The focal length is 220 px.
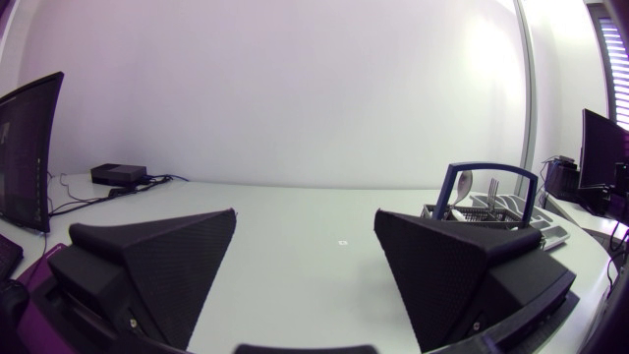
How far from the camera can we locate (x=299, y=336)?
21.0cm

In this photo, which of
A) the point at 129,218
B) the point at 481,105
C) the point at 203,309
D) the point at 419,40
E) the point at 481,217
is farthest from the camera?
the point at 481,105

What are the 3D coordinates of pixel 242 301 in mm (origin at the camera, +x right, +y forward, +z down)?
(-89, 262, 200)

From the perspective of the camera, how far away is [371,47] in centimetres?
73.5

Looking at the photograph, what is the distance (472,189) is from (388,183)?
542 millimetres

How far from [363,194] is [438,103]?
51.2 centimetres

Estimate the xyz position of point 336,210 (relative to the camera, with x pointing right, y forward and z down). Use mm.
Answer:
(89, 618, 143)

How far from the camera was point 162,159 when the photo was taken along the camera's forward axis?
75.3 centimetres

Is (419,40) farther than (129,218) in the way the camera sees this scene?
Yes

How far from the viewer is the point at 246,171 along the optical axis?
2.604ft

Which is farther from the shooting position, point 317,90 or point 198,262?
point 317,90

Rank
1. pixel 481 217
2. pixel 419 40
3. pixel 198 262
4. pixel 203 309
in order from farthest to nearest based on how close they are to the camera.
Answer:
pixel 419 40 > pixel 481 217 > pixel 203 309 > pixel 198 262

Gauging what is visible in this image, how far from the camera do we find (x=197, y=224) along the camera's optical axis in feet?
0.229

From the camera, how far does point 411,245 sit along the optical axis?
2.85 inches

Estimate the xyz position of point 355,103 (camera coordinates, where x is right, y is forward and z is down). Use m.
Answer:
(0.182, 0.777, -0.206)

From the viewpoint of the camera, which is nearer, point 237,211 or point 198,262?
point 198,262

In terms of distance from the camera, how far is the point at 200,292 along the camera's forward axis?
66 mm

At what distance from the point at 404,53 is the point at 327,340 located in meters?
0.917

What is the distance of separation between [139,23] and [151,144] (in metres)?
0.545

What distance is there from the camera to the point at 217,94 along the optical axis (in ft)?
2.383

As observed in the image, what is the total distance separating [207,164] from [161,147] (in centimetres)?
21.2

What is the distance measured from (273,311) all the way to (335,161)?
619mm

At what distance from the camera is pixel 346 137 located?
0.801 meters
